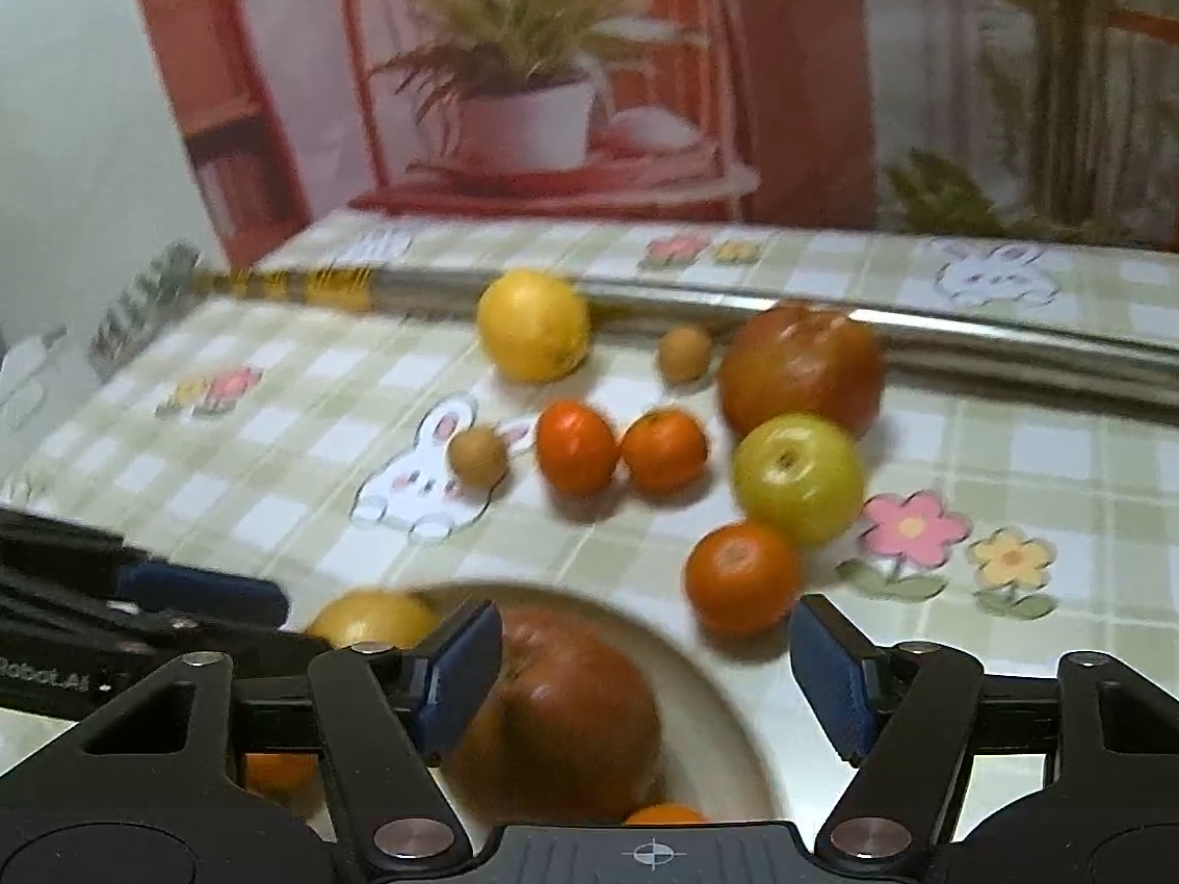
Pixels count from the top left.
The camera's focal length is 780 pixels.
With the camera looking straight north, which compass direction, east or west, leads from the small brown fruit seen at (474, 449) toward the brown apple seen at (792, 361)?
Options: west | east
east
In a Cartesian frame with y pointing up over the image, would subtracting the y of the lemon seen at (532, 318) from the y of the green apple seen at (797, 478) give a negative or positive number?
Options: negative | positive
negative
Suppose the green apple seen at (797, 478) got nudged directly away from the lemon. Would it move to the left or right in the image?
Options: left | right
right
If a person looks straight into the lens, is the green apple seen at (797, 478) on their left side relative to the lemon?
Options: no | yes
yes
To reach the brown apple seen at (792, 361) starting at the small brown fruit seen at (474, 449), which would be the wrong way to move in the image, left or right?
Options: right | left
left
